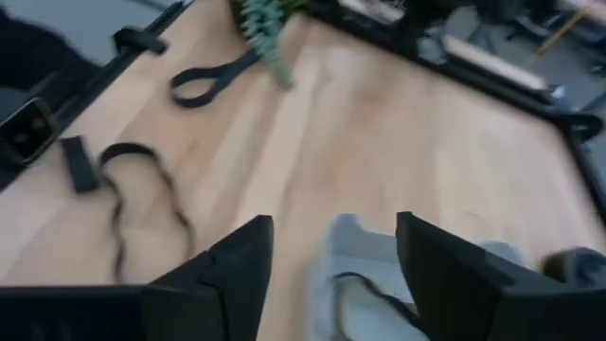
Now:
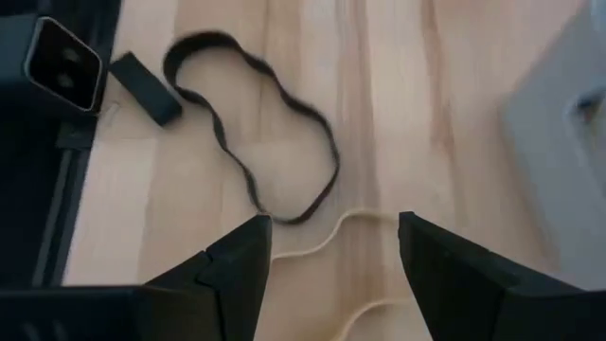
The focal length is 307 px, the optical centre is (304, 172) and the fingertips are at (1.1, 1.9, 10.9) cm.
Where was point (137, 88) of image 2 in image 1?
[73, 161]
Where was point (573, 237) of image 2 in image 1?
out of view
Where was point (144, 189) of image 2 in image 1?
[31, 232]
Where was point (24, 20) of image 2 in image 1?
[17, 94]
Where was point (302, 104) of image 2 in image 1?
[183, 217]
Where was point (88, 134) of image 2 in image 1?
[10, 176]
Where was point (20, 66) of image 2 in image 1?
out of view
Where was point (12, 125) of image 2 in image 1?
out of view
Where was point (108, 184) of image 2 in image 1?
[2, 219]
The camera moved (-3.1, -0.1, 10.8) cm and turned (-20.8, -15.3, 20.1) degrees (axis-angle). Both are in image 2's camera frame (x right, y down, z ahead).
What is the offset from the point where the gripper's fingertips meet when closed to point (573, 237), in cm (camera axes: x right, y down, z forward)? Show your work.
Same point in image 1: out of view, so can't triangulate
Depth by eye ≈ 15.5 cm
Right of the camera ≈ 13.8 cm
Down from the camera ≈ 3.3 cm
Offset = (right, down, depth) - fingertips = (13.8, 3.3, 15.5) - (1.1, 1.9, 10.9) = (12.7, 1.4, 4.6) cm
Between the fingers? no
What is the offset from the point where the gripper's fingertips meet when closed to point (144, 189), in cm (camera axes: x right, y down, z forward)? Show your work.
Same point in image 1: (31, 232)
Lens distortion: small
Corrected for the turn = (31, 232) rotated by (20.8, 15.3, -20.1) degrees = (170, 181)
Parallax in x = 170 - 144 = 26 px
Pixels from centre = 170 - 304 = -134 px
Depth = (focal length × move right - pixels from centre × move ahead) / parallax = (307 × (-3.1) - (-134) × 10.8) / 26 = (-951.7 - (-1447.2)) / 26 = 495.5 / 26 = 19.1 cm
Right of the camera = (x - centre x) × depth / focal length = (144 - 304) × 19.1 / 307 = -10.0 cm
Down from the camera = (y - centre y) × depth / focal length = (189 - 172) × 19.1 / 307 = 1.1 cm
Offset = (right, down, depth) - fingertips = (-10.0, 1.1, 19.1) - (1.1, 1.9, 10.9) = (-11.1, -0.8, 8.2) cm
Between the fingers? no
